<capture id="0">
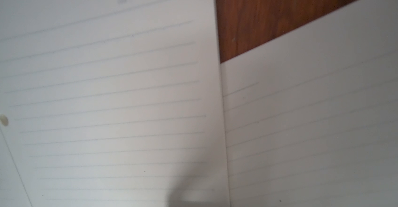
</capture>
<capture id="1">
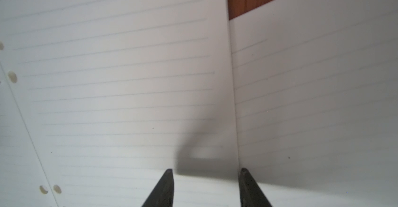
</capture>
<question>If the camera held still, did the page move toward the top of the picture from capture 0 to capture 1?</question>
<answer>yes</answer>
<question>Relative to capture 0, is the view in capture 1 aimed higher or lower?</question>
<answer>lower</answer>
